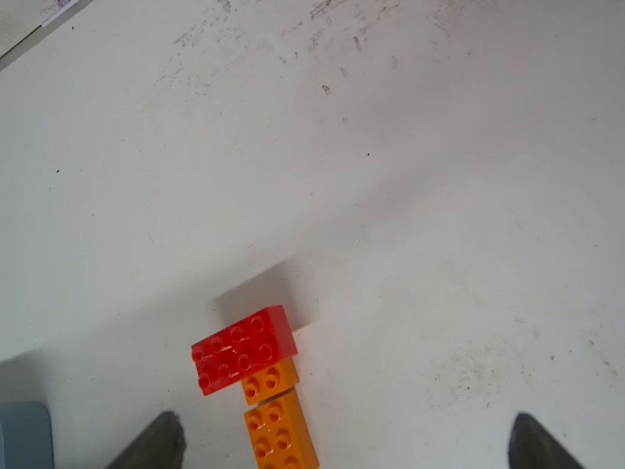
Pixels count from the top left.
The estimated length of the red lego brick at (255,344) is 6.7 centimeters.
